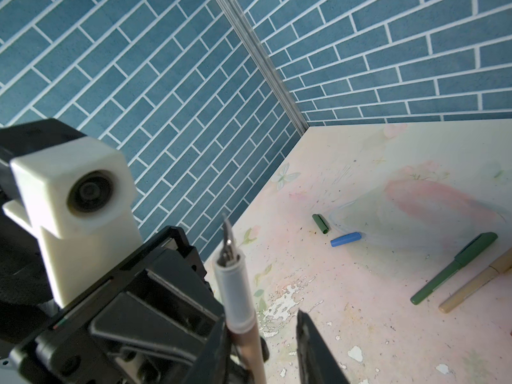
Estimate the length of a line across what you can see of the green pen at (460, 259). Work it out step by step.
Actual size ≈ 14.0 cm
Edges: (412, 302), (492, 232)
Size in pixels = √((492 − 412)² + (302 − 232)²) = 106 px
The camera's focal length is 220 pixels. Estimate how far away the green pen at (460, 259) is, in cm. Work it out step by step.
Distance from the camera = focal length × actual size ÷ size in pixels = 220 × 14.0 ÷ 106 = 29.1 cm
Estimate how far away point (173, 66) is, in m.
0.579
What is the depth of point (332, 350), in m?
0.339
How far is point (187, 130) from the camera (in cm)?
63.3
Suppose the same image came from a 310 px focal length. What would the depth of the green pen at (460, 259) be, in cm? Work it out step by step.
Distance from the camera = focal length × actual size ÷ size in pixels = 310 × 14.0 ÷ 106 = 40.9 cm
